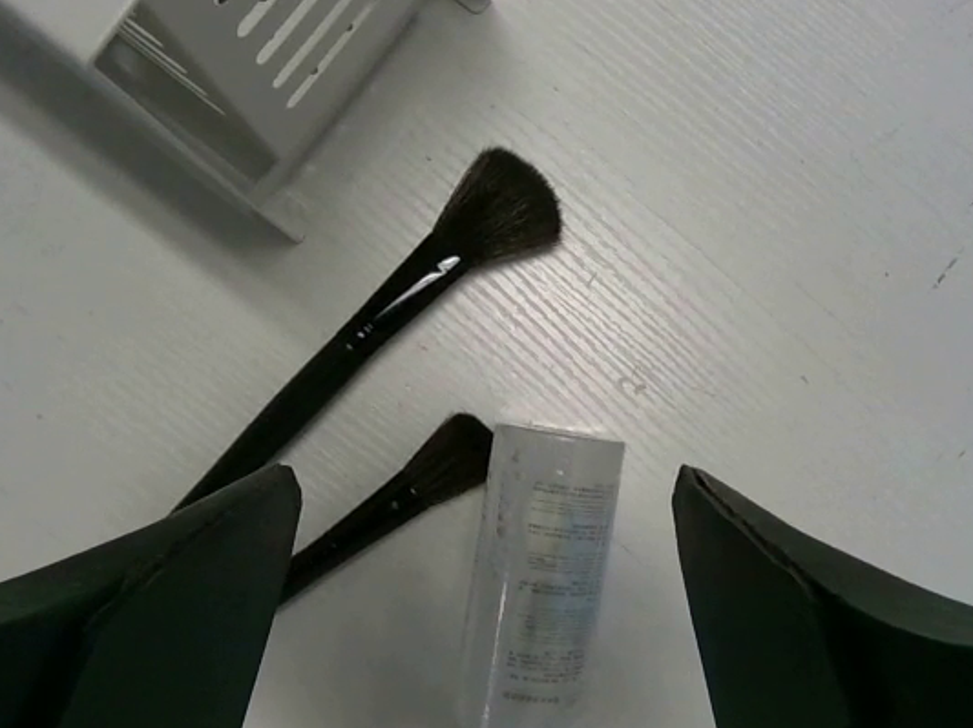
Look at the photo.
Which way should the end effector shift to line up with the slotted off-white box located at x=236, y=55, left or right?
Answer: left
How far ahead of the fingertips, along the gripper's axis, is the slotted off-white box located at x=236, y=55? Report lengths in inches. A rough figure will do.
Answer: 3
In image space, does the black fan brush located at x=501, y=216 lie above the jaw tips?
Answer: yes
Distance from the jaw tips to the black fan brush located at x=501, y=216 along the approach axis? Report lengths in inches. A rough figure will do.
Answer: 4
